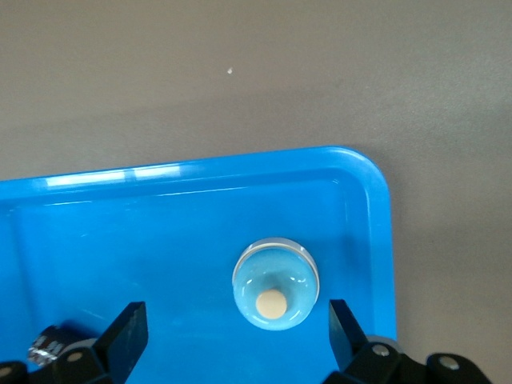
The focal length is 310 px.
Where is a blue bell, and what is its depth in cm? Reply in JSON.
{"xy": [274, 285], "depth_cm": 20.2}
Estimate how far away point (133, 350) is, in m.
0.13
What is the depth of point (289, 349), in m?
0.25
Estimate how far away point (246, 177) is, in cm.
20.4
